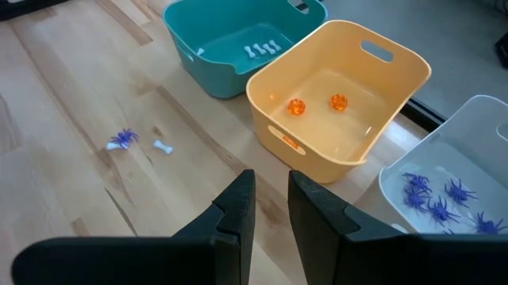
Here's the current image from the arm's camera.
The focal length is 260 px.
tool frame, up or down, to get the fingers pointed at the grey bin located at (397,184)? down
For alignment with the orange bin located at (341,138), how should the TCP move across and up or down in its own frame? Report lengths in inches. 4.1 in right, 2.3 in down
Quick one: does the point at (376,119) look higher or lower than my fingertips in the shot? higher
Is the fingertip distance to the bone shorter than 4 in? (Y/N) N
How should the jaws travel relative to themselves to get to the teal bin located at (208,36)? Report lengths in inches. 3.2 in left, 2.7 in up, 13.7 in forward
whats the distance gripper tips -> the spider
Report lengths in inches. approx. 10.7 in
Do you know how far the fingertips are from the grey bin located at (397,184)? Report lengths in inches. approx. 9.8 in
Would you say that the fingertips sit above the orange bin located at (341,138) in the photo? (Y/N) N
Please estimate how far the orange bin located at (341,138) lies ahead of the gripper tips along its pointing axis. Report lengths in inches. approx. 8.5 in
